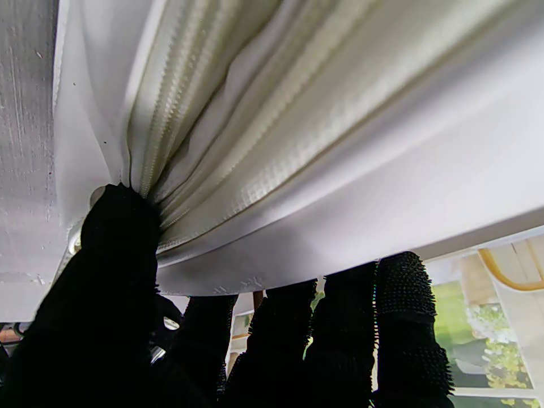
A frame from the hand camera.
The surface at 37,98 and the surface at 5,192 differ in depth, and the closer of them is the surface at 37,98.
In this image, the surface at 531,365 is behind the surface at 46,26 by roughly 37.3 centimetres.
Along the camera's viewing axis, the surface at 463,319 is 54.3 centimetres out.
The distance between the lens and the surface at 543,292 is 48.2 centimetres.
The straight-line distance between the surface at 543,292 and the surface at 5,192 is 66.9 centimetres.
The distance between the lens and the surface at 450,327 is 55.3 centimetres.
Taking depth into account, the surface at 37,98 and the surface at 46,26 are 4.4 centimetres apart.
